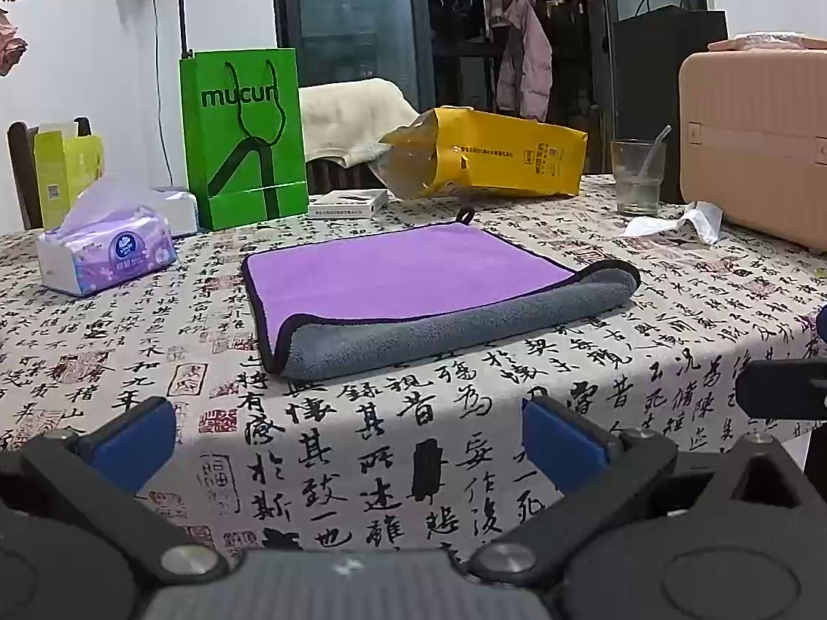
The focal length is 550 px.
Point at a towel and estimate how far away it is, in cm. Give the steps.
Location: (347, 118)
Edges: (354, 82), (364, 162)
Apparent size = √((364 − 354)² + (162 − 82)²) = 81 px
Physical size ≈ 27.5 cm
Depth = focal length × physical size / apparent size = 550 × 27.5 / 81 = 186.7 cm
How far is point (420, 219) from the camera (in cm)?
79.0
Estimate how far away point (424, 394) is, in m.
0.313
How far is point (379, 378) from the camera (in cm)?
34.1
